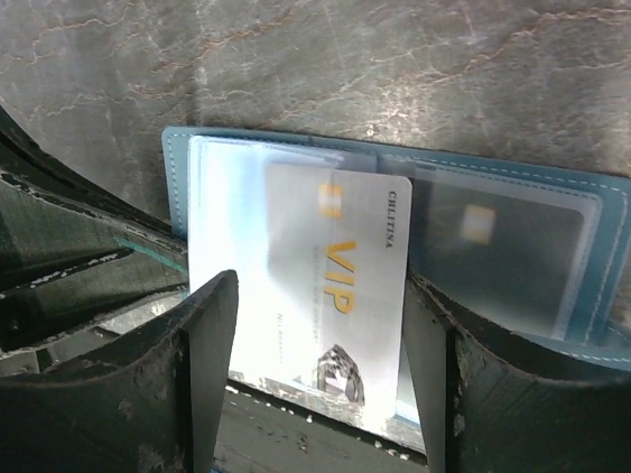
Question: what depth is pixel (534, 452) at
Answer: About 6.0 centimetres.

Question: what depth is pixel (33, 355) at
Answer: About 28.4 centimetres.

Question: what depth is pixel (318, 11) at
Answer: About 14.5 centimetres.

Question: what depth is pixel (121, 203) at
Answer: About 17.5 centimetres.

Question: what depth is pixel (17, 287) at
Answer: About 15.2 centimetres.

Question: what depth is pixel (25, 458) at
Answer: About 5.0 centimetres.

